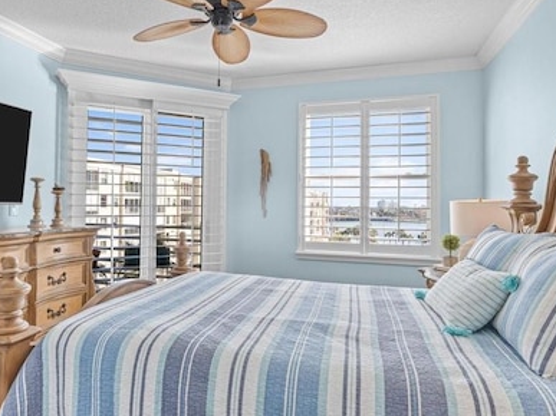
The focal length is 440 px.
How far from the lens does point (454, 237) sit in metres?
3.21

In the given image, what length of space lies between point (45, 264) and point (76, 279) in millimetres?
430

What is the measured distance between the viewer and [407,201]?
4.45 meters

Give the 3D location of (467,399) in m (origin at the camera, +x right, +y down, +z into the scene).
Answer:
(0.48, 0.49, 1.20)

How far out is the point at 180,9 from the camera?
3.03 meters

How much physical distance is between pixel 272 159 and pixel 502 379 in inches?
145

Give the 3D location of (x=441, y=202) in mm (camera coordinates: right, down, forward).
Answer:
(1528, -53, 4364)

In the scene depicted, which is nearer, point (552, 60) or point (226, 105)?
point (552, 60)

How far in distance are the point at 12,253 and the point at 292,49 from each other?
9.05 ft

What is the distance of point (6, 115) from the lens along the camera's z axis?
2.96 meters

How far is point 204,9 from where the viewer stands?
229cm

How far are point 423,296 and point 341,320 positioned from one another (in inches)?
26.7

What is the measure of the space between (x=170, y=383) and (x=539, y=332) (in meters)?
1.11

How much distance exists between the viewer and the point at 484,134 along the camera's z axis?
4.21m

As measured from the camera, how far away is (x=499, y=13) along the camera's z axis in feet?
10.7

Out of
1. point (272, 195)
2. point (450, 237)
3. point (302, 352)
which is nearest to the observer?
point (302, 352)

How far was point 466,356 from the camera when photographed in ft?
4.76

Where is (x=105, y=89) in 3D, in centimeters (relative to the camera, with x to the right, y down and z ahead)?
(-167, -115, 405)

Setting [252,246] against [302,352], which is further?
[252,246]

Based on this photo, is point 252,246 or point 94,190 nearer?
point 94,190

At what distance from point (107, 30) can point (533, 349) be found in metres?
3.44

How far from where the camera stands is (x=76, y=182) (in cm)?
397

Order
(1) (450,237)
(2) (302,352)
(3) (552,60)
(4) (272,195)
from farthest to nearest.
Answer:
(4) (272,195) > (1) (450,237) > (3) (552,60) > (2) (302,352)
